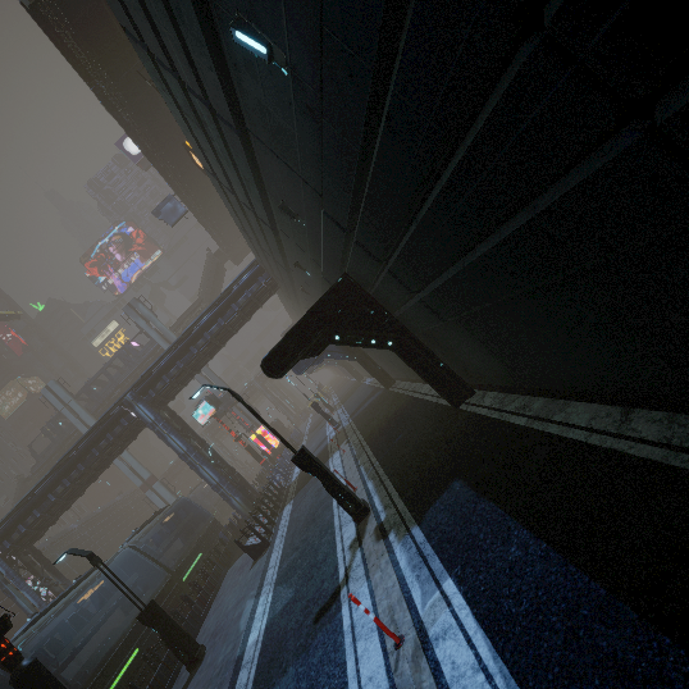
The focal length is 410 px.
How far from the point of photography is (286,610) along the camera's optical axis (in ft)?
34.9

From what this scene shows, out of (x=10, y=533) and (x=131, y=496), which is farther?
(x=131, y=496)

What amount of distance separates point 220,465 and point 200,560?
6639mm

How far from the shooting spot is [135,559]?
20.0 metres

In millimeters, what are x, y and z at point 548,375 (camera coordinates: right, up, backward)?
(3682, -560, -7544)

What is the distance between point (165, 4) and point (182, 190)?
108 feet

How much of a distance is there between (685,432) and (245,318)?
26.5 metres

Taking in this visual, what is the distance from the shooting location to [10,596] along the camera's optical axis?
85.5ft

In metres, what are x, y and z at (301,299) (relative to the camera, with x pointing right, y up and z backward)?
(-3.00, 3.18, -28.39)

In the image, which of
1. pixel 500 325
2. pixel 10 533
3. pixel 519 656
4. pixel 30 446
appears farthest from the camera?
pixel 30 446

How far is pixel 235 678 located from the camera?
9966mm

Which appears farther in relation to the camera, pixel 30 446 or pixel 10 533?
pixel 30 446

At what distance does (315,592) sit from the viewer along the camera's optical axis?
9.95 m

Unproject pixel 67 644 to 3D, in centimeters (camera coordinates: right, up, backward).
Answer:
(-977, -1056, -1424)

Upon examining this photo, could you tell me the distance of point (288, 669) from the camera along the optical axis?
814cm

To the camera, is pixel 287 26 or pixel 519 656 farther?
pixel 287 26

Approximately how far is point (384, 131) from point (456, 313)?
3.92m

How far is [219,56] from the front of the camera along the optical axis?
6623mm

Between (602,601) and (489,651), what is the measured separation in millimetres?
1422

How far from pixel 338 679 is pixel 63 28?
88.7ft

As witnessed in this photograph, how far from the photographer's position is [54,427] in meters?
50.2

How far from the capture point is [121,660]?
14659 millimetres

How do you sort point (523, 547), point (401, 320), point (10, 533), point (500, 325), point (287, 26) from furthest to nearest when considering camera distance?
point (10, 533), point (401, 320), point (500, 325), point (523, 547), point (287, 26)
